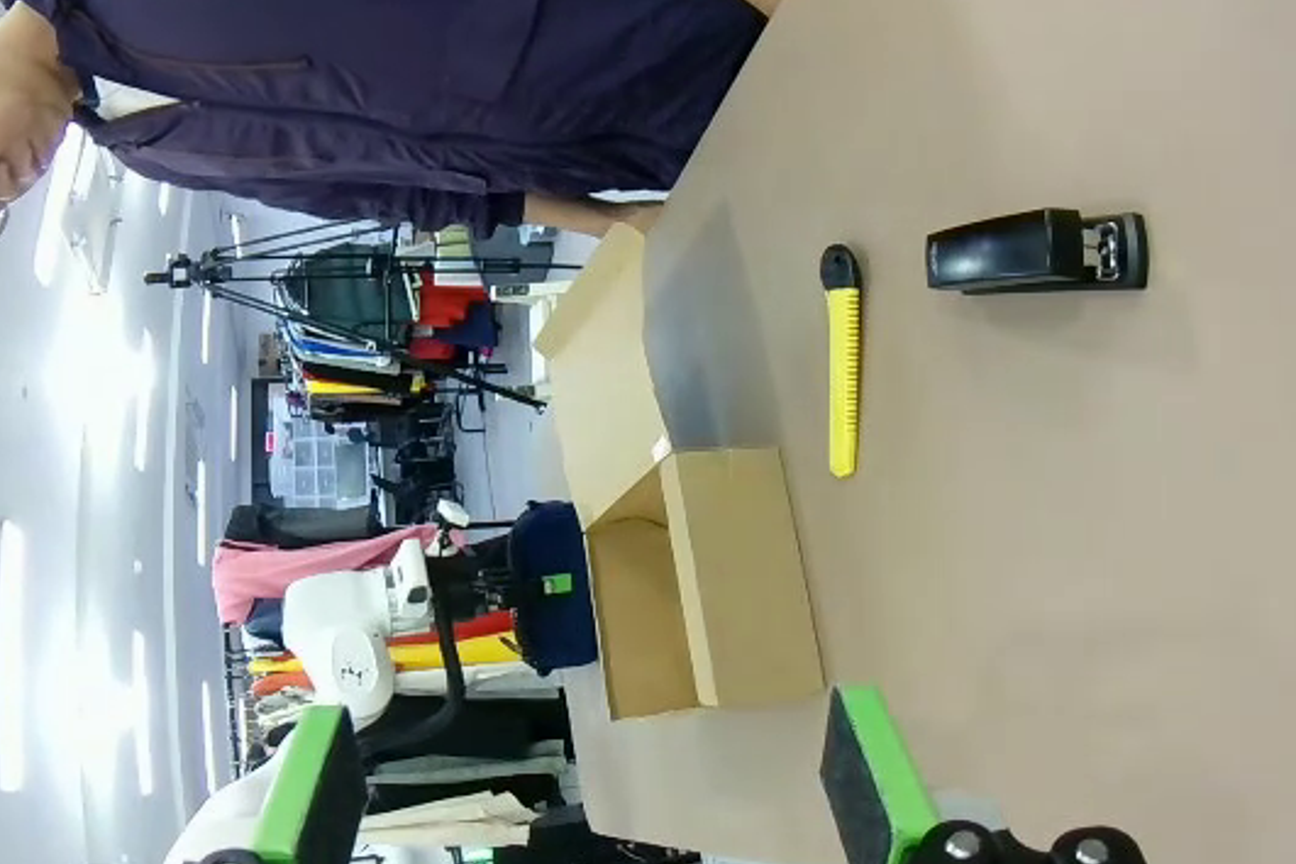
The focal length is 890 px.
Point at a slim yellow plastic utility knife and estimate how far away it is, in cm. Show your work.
Position in the image: (838, 269)
Edges: (840, 245), (840, 477)
Size in the image = 477 - 245 = 232 px
Actual size ≈ 14.7 cm
Distance = focal length × actual size / size in the image = 890 × 14.7 / 232 = 56.4 cm
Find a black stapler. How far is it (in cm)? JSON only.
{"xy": [1040, 247], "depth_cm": 31.6}
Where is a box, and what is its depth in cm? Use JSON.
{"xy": [691, 540], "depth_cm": 58.6}
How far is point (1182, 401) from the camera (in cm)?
30.2
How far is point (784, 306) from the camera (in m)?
0.613
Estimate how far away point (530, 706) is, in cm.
222.0
